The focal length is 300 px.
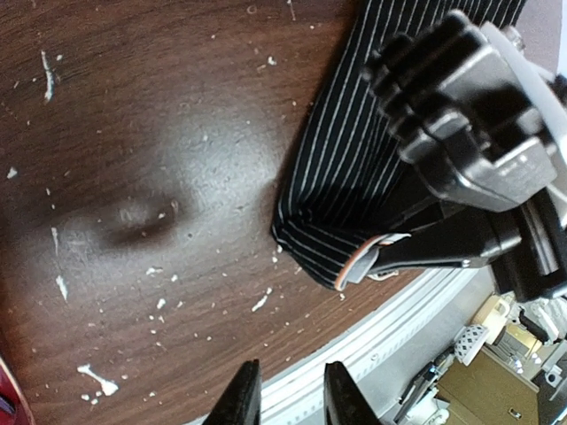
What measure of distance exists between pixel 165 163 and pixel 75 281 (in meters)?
0.061

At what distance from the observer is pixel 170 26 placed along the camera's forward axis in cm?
7.9

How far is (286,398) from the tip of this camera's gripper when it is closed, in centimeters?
19.6

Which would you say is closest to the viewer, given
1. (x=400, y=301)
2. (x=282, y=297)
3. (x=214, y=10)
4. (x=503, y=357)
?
(x=214, y=10)

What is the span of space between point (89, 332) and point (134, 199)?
0.070 meters

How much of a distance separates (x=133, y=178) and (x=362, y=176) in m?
0.105

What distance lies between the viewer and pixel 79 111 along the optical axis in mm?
75

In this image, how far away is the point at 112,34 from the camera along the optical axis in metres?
0.070

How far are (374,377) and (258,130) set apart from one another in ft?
1.289

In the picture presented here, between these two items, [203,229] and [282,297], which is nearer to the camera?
[203,229]

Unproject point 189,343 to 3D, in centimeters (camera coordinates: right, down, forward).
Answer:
(-5.7, 6.8, 14.9)

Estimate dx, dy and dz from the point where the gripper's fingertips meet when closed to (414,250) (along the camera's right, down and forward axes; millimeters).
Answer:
(51, -40, 25)

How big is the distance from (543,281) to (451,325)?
557 millimetres

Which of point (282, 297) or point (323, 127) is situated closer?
point (323, 127)

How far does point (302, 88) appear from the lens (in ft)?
0.390

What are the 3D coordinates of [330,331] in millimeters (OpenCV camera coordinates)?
(31, 90, 231)

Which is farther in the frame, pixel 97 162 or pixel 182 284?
pixel 182 284

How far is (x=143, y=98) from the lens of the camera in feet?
0.283

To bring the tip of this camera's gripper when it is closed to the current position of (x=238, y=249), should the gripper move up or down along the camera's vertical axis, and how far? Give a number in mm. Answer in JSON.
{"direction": "up", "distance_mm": 39}

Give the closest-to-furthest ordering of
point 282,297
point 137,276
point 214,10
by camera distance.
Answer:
point 214,10
point 137,276
point 282,297

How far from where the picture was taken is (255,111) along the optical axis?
0.368ft

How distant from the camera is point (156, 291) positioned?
12.3 cm

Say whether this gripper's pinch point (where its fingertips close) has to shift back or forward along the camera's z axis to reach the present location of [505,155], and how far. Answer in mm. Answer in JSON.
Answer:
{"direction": "back", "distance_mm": 55}

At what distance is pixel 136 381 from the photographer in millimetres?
138

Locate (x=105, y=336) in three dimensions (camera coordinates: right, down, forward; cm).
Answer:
(-8.8, 5.4, 11.6)

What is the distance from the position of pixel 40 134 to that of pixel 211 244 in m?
0.084

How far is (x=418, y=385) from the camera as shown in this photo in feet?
2.177
